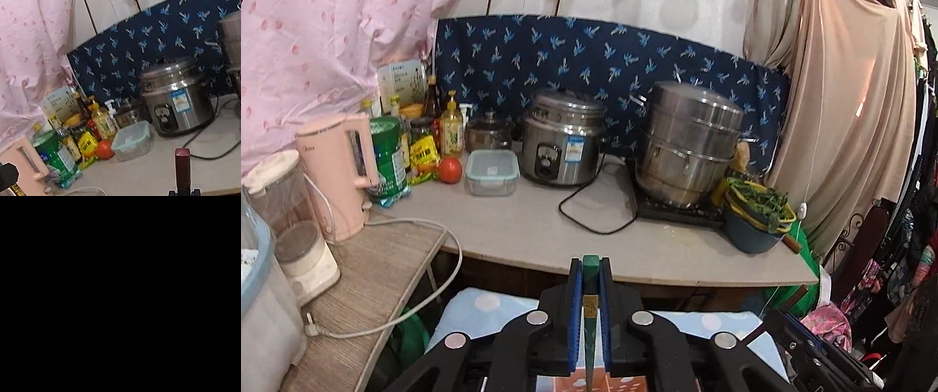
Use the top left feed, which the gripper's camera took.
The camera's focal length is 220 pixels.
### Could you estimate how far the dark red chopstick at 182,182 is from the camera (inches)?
3.8

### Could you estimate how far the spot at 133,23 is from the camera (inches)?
39.5

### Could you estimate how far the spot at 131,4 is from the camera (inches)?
43.1

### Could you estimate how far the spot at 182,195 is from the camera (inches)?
3.9

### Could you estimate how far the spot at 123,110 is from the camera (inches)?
41.3

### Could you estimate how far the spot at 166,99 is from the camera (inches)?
29.0

